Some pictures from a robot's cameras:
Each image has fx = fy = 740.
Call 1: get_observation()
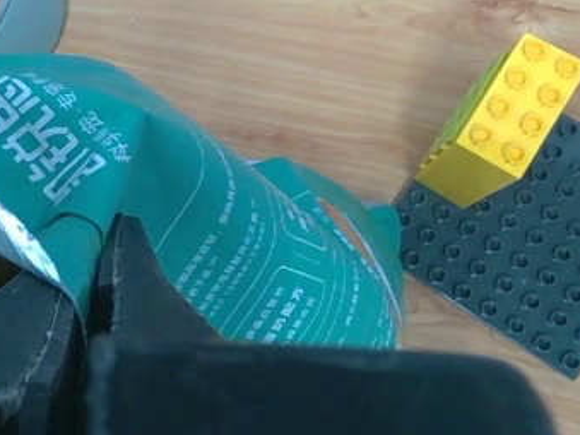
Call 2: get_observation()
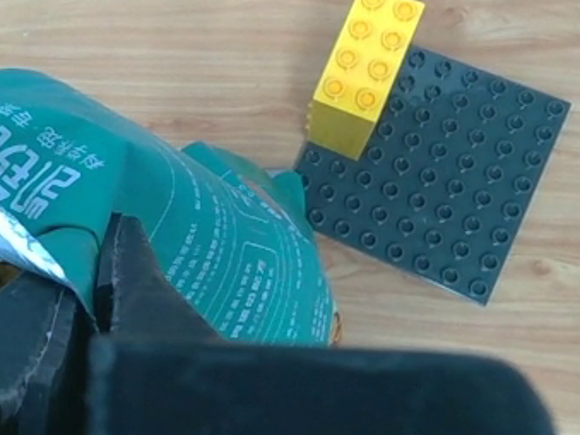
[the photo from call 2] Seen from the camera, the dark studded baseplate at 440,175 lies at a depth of 0.460 meters.
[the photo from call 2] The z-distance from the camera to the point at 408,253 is 0.457 meters.
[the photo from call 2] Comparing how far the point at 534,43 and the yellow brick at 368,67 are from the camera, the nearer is the yellow brick at 368,67.
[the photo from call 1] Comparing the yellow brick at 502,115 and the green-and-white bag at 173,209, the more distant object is the yellow brick.
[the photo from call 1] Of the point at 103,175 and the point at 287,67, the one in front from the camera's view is the point at 103,175.
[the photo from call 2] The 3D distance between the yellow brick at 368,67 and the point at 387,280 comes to 0.148 meters.
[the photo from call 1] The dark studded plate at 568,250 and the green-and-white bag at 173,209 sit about 0.354 meters from each other.
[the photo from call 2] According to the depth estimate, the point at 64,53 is 0.476 meters from the camera.
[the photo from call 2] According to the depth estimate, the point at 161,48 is 0.477 meters from the camera.
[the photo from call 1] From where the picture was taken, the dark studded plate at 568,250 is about 0.456 meters away.
